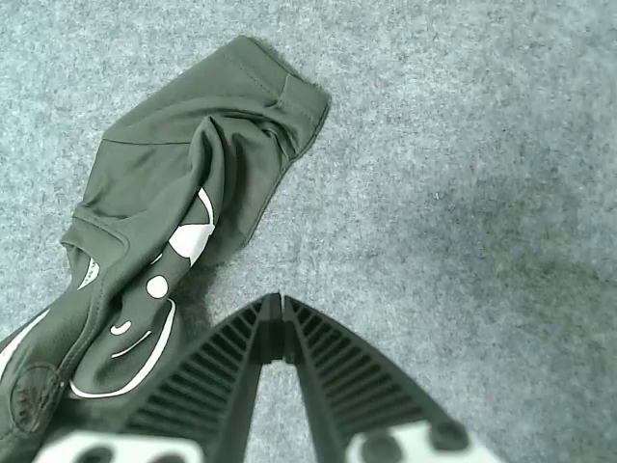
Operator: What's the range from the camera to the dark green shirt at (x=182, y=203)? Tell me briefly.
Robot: The distance from the camera to the dark green shirt at (x=182, y=203) is 22.2 centimeters.
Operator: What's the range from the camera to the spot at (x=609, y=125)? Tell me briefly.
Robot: The distance from the camera to the spot at (x=609, y=125) is 23.3 centimeters.
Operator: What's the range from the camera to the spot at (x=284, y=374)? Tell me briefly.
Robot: The distance from the camera to the spot at (x=284, y=374) is 24.5 centimeters.
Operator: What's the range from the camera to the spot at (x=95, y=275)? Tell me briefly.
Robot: The distance from the camera to the spot at (x=95, y=275) is 24.3 centimeters.
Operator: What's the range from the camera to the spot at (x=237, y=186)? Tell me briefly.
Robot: The distance from the camera to the spot at (x=237, y=186) is 25.1 centimeters.
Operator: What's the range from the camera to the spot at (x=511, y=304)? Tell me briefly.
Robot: The distance from the camera to the spot at (x=511, y=304) is 23.0 centimeters.
